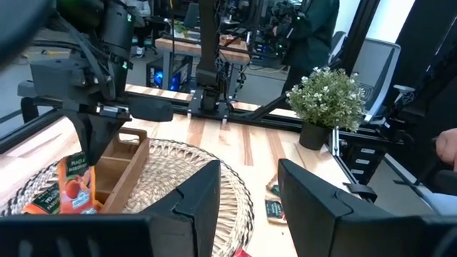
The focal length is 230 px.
In the left-right direction, the wooden tray at (119, 165) is displaced from the claw by 0.200 meters left.
The wooden tray at (119, 165) is at a depth of 0.394 meters.
